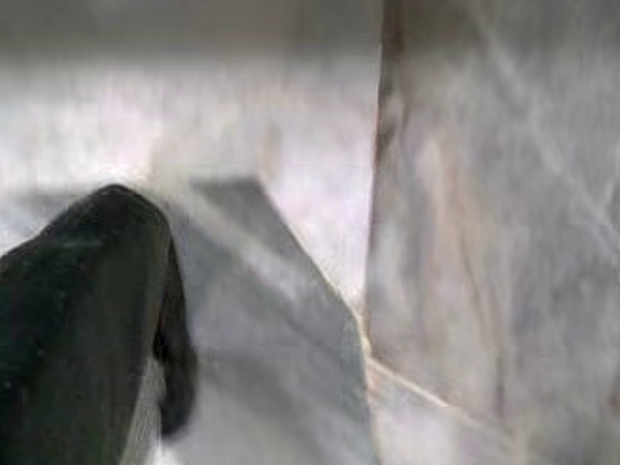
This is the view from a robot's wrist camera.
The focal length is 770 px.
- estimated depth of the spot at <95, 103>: 627mm
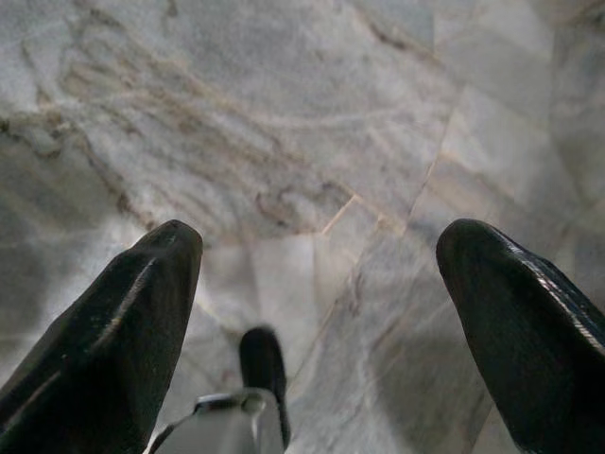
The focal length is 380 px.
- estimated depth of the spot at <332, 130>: 717mm
